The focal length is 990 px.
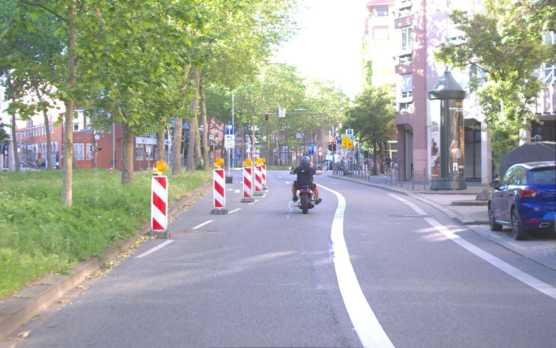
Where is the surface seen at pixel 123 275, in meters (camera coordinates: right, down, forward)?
(-1.98, 1.34, 12.86)

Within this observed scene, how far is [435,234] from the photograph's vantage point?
66.3 feet

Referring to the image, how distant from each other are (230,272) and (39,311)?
423cm

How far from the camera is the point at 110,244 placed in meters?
14.5

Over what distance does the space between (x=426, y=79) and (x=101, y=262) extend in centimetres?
4459

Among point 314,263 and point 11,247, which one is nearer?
point 11,247

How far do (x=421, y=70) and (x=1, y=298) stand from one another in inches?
1930

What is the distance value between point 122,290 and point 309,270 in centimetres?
309

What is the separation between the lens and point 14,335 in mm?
8279

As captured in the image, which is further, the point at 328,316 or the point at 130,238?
the point at 130,238

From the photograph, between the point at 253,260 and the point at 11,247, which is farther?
the point at 253,260

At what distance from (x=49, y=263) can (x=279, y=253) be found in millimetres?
5173

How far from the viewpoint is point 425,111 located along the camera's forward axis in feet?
184

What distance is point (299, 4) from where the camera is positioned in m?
52.2

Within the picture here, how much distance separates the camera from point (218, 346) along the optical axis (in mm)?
8120

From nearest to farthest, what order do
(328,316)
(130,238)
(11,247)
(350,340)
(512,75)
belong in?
(350,340)
(328,316)
(11,247)
(130,238)
(512,75)

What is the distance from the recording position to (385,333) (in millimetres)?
8707

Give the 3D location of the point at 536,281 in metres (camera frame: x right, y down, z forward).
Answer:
(3.34, 1.41, 12.70)

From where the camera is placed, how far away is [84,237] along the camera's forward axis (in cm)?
1355

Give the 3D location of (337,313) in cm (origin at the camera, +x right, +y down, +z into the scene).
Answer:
(61, 141, 983)

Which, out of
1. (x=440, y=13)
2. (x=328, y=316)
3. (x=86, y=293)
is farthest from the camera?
(x=440, y=13)

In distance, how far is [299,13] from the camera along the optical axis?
172 feet

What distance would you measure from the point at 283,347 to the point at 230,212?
1867cm
